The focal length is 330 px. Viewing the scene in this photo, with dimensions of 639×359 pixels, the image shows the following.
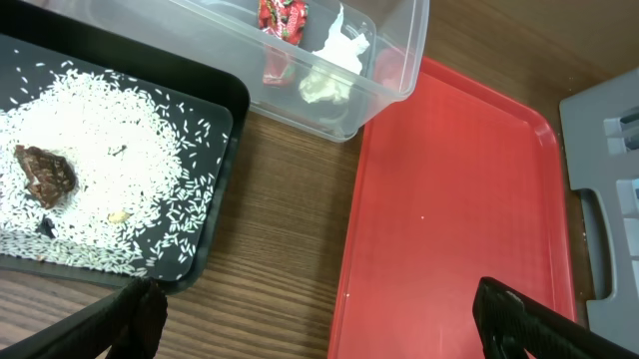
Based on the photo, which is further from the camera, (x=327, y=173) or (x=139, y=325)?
(x=327, y=173)

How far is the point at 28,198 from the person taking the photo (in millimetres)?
233

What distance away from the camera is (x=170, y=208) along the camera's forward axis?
26.7cm

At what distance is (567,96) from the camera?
538 millimetres

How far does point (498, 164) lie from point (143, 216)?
0.414 metres

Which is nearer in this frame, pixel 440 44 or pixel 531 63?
pixel 440 44

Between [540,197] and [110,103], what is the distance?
510 mm

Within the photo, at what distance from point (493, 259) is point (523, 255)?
50 mm

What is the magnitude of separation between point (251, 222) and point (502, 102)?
385 millimetres

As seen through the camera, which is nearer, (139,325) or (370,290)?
(139,325)

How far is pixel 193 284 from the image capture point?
0.235m

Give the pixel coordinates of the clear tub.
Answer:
(405, 60)

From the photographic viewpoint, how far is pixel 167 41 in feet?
0.865

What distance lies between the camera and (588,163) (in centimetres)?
45.1

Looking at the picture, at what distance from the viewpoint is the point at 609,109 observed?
44.9 cm

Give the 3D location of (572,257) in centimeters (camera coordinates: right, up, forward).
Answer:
(33.2, -10.2, 42.1)

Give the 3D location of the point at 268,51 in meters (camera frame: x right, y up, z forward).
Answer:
(-0.039, 0.096, 0.241)

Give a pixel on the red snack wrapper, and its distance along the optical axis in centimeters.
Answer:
[283, 16], 35.3 centimeters

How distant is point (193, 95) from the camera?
0.986 ft
